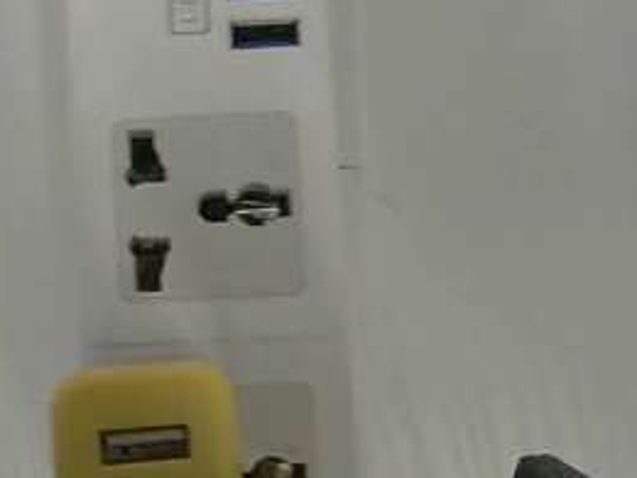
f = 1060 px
Relative to the camera, the point at (596,153) sits at a depth of 231 mm.
The point at (486,312) appears at a camera distance of 224 mm.
From the camera's viewpoint, the farther of the point at (221,322) and the point at (13,256) is the point at (13,256).
The point at (194,82) has a depth from the camera of 197 mm.
In this photo, of the point at (209,388) and the point at (336,341), the one closer to the camera is the point at (209,388).
The direct distance between the point at (336,341) and the point at (209,388) works out to 50 mm.
